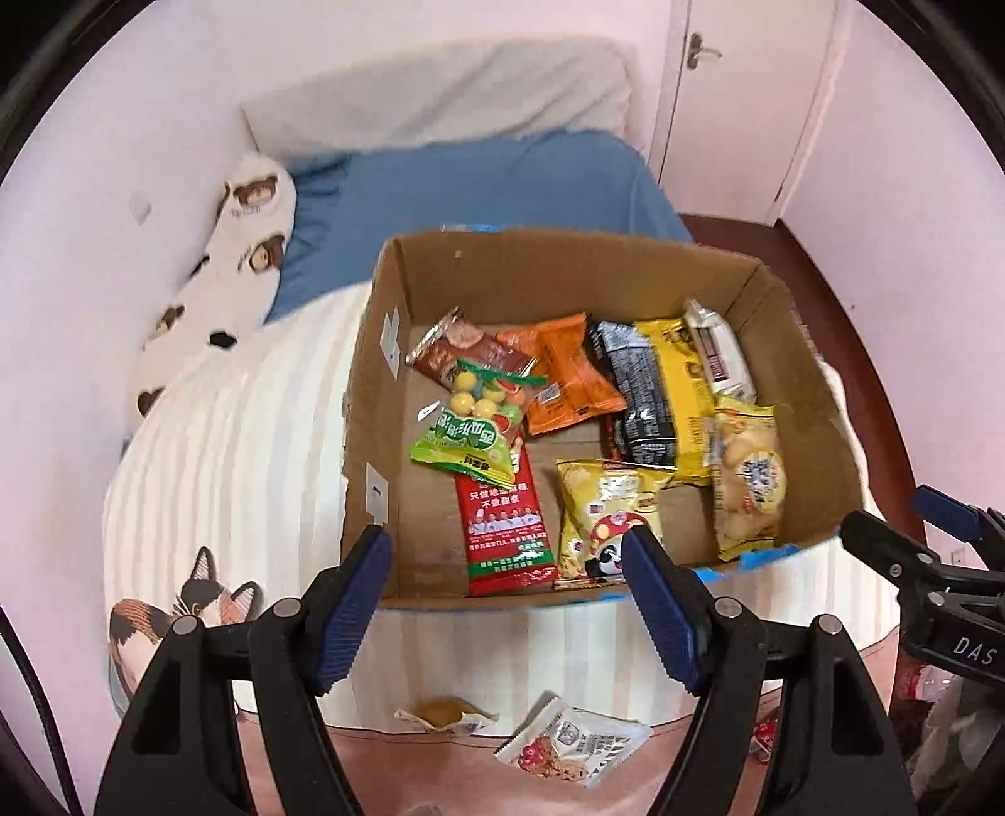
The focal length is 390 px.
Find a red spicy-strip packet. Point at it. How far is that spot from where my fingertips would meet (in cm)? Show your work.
Where the fingertips would meet: at (507, 527), depth ≈ 13.1 cm
Red spicy-strip packet: at (510, 556), depth ≈ 26.1 cm
Ahead = object depth - fingertip depth = 26.1 - 13.1 = 13.0 cm
Right of the fingertips ≈ 0.2 cm
Down from the fingertips ≈ 5.6 cm
Distance = sqrt(ahead^2 + right^2 + down^2) = sqrt(13.0^2 + 0.2^2 + 5.6^2) = 14.2 cm
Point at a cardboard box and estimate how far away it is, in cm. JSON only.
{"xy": [514, 276], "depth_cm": 30.6}
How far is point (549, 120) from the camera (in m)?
1.199
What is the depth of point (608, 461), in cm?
26.9
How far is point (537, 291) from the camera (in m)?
0.321
